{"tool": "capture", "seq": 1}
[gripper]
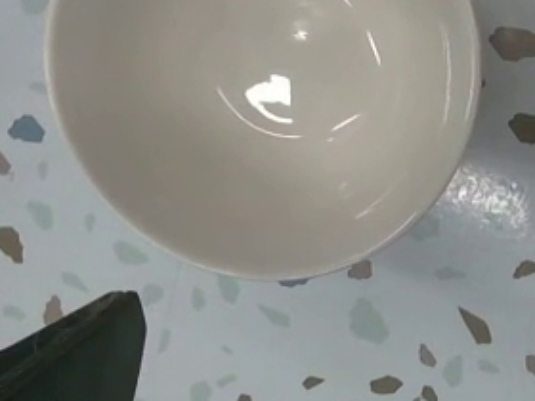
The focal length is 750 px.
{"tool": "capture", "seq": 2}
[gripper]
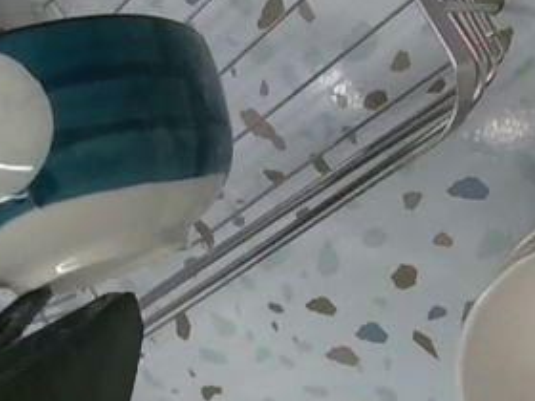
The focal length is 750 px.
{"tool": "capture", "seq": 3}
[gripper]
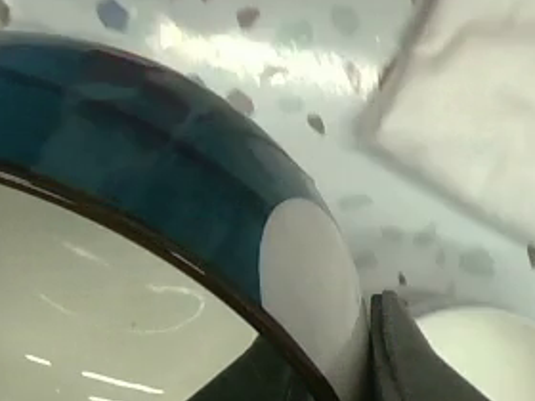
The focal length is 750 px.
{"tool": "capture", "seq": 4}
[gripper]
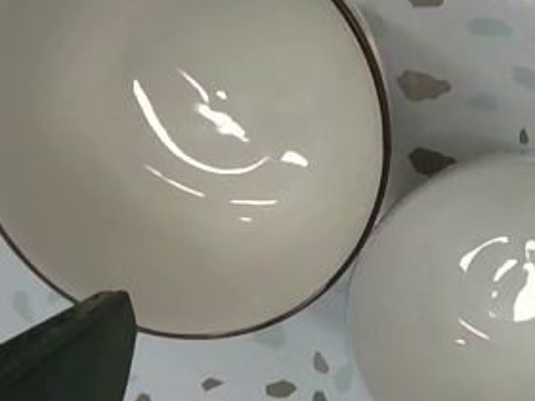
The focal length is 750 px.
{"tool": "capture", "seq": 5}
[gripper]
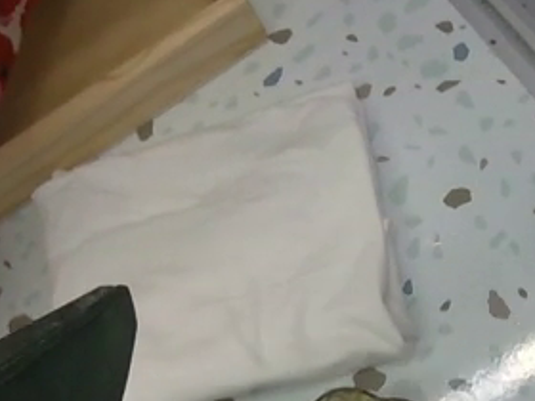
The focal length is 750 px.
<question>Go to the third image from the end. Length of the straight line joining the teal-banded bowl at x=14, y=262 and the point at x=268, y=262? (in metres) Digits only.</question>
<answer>0.085</answer>
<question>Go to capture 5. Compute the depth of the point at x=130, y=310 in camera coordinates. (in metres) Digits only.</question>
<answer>0.157</answer>
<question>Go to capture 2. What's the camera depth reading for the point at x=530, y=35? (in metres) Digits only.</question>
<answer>0.303</answer>
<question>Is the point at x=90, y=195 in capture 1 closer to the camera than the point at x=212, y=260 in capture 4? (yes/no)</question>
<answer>No</answer>
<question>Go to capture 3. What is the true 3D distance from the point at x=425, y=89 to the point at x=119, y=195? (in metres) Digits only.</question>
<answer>0.253</answer>
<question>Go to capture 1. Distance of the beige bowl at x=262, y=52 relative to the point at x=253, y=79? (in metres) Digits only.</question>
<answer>0.010</answer>
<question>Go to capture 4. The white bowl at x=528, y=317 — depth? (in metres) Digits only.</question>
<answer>0.301</answer>
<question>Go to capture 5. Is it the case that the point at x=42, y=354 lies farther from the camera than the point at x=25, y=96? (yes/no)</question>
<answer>No</answer>
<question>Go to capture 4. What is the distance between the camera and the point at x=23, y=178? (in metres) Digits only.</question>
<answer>0.219</answer>
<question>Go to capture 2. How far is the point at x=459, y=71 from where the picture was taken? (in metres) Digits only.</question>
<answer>0.209</answer>
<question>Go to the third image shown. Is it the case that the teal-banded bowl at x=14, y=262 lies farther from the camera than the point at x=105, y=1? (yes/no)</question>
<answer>No</answer>
